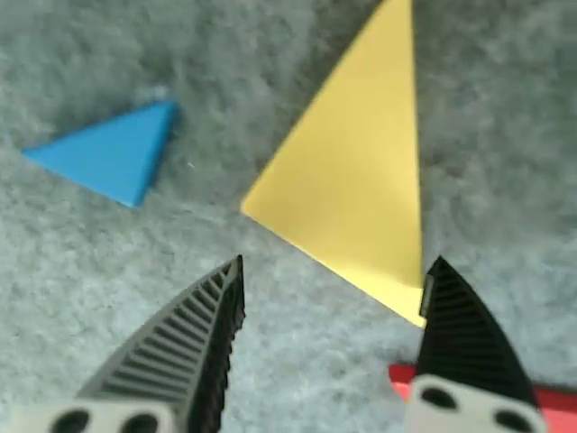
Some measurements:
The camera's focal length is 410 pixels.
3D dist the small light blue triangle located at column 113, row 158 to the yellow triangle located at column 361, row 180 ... 7.3 cm
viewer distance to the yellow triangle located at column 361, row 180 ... 12.0 cm
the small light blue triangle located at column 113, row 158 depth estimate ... 12.0 cm
